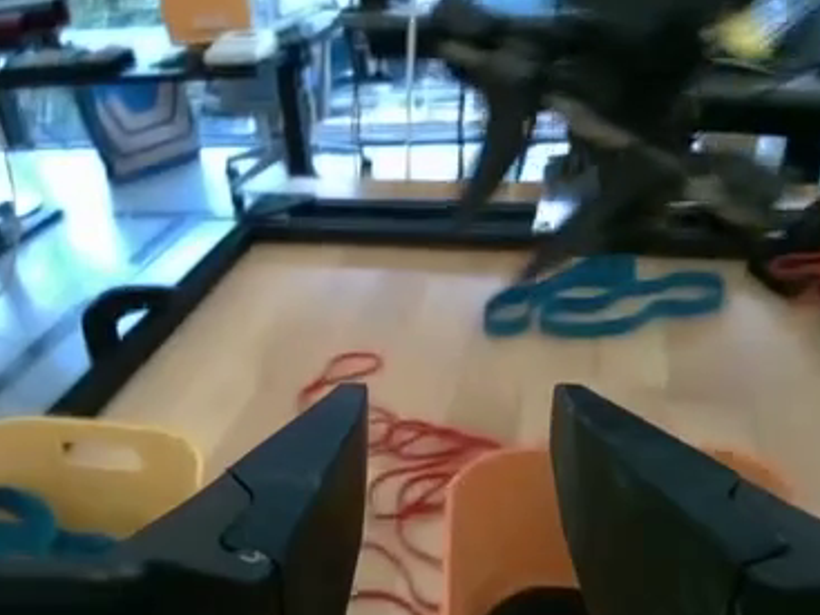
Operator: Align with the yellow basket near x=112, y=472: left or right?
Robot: left
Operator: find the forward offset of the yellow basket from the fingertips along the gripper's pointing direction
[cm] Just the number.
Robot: 22.0
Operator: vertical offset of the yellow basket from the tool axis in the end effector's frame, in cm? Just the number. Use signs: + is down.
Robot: 16.0
